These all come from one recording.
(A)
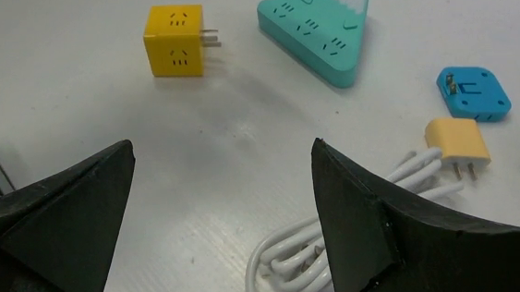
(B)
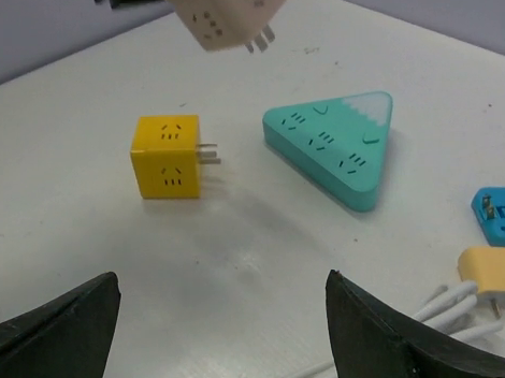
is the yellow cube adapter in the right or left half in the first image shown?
Right
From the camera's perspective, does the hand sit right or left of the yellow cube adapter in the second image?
Left
